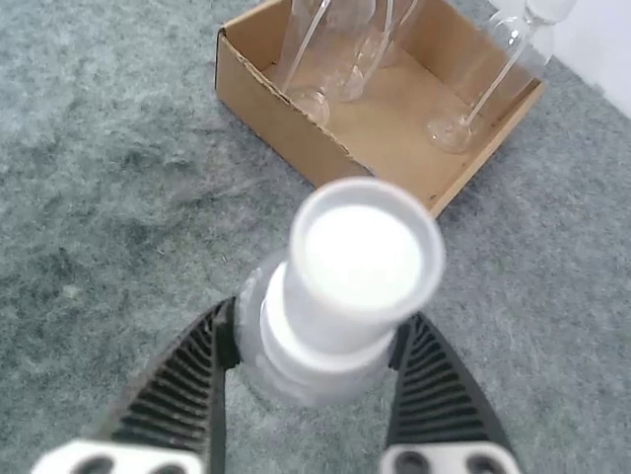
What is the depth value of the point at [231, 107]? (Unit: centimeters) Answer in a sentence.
The estimated depth of the point at [231, 107] from the camera is 27.9 cm.
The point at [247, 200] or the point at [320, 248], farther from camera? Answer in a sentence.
When the point at [247, 200] and the point at [320, 248] are compared by camera distance, the farther is the point at [247, 200].
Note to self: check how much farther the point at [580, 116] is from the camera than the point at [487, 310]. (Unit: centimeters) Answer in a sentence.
The additional distance from the camera to the point at [580, 116], beyond the point at [487, 310], is 12.4 cm.
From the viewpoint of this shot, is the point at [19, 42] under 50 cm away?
Yes
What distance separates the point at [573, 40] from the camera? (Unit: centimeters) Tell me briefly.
The point at [573, 40] is at a depth of 40.8 cm.
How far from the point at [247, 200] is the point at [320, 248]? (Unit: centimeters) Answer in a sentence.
The segment joining the point at [320, 248] and the point at [247, 200] has a length of 18.7 cm.
